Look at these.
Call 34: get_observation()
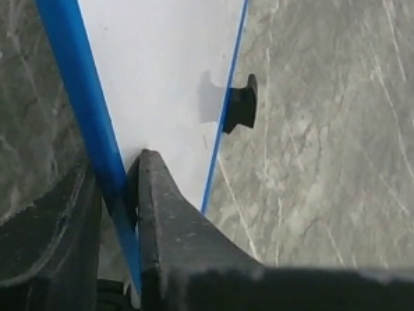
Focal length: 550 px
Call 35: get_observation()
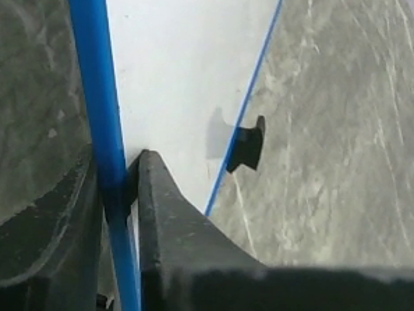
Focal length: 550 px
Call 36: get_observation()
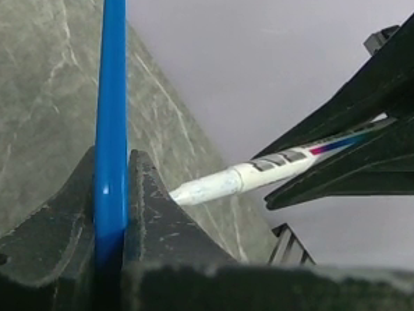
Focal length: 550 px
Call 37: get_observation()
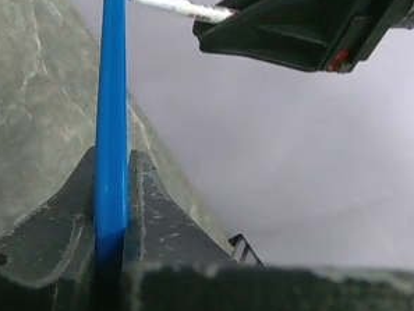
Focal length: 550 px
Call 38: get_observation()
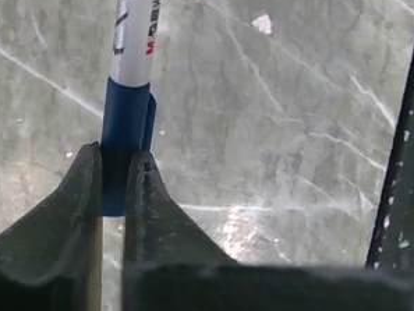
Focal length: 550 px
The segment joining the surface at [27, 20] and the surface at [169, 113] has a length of 3.1 inches.
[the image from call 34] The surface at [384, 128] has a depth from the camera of 18.6 inches.
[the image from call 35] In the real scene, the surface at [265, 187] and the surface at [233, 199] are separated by 1.4 inches, point to point.
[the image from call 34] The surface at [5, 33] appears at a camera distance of 9.6 inches.
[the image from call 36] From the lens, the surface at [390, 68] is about 8.1 inches away.
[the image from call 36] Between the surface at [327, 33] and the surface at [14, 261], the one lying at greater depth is the surface at [327, 33].
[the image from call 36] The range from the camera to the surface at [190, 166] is 26.0 inches.
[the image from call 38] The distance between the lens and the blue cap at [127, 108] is 5.3 inches.
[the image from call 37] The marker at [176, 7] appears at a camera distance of 12.3 inches.
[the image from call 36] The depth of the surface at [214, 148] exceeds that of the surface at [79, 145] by 9.6 inches.
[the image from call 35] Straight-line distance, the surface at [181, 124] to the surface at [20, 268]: 4.6 inches.
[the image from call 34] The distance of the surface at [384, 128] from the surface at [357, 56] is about 2.5 inches.
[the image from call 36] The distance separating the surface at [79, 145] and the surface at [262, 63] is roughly 12.8 inches.
